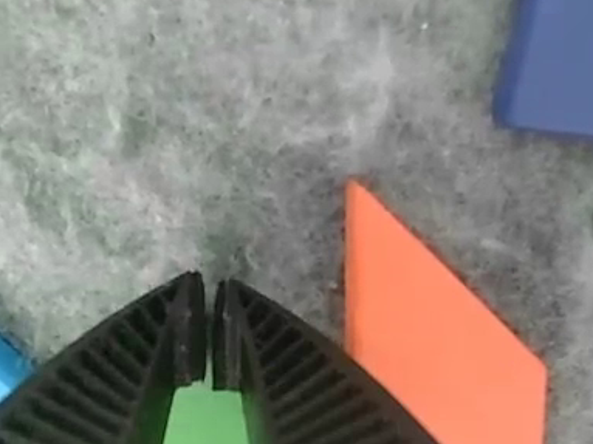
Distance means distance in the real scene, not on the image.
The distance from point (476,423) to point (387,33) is 0.069 m.
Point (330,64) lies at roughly 0.115 m from the camera.
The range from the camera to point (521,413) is 0.127 m.
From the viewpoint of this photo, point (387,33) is 0.114 m away.
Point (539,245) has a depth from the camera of 0.127 m.
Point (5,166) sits 0.118 m from the camera.
